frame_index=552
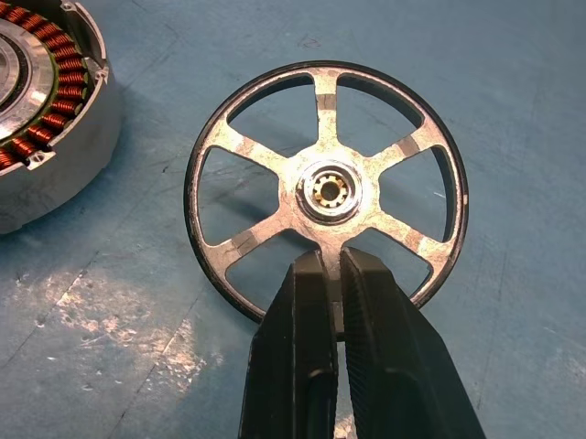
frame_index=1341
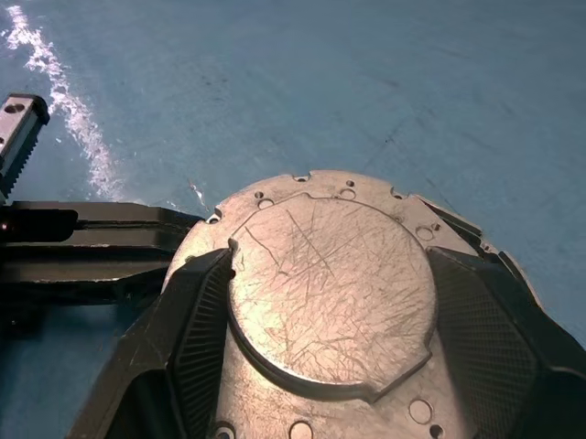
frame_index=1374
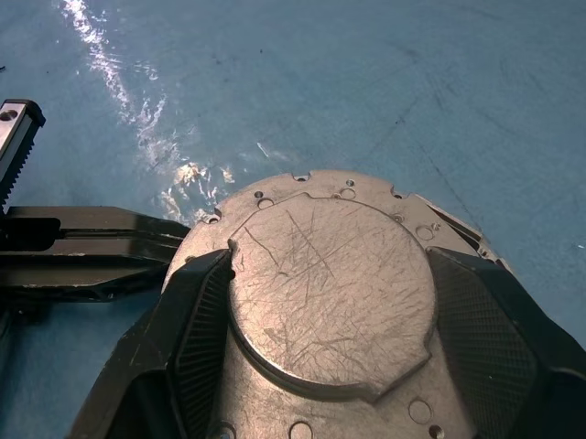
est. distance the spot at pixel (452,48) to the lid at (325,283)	20 centimetres
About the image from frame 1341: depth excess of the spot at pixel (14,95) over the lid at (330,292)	4 centimetres
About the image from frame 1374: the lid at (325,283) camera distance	9 centimetres
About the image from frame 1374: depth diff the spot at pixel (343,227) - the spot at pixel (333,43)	-13 centimetres
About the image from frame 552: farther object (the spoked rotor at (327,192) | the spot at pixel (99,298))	the spot at pixel (99,298)
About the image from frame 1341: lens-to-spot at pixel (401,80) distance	26 centimetres
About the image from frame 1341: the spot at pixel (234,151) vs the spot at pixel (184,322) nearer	the spot at pixel (184,322)
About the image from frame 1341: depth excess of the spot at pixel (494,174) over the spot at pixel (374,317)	11 centimetres
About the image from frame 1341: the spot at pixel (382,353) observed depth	9 centimetres
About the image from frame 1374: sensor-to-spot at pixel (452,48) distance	22 centimetres
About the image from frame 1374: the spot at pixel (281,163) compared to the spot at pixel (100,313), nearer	the spot at pixel (100,313)
